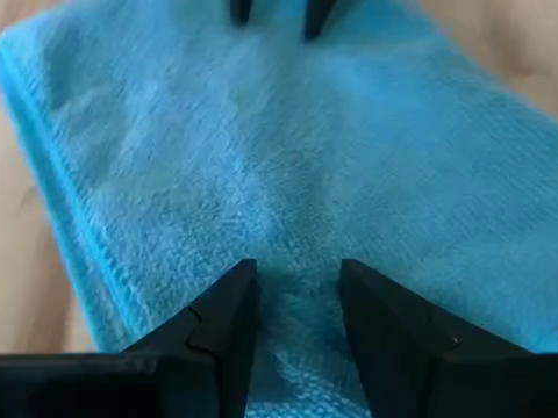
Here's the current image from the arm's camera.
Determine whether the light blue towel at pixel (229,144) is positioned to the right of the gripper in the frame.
No
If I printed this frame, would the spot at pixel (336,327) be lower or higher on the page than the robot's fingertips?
Lower
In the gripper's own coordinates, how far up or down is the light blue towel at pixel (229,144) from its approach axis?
3.2 centimeters up
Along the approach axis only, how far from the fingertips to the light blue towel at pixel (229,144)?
3.9 centimeters
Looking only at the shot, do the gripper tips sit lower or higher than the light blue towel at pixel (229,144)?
Lower
